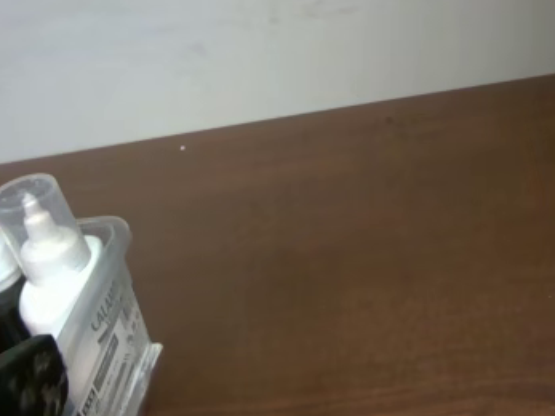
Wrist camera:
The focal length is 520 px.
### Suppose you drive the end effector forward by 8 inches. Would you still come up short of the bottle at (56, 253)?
No

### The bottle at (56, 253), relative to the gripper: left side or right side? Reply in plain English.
Left for the bottle at (56, 253).

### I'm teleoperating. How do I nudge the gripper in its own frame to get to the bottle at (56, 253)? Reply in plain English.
Move 4.8 inches to the left, 2.6 inches down and 5.3 inches forward.

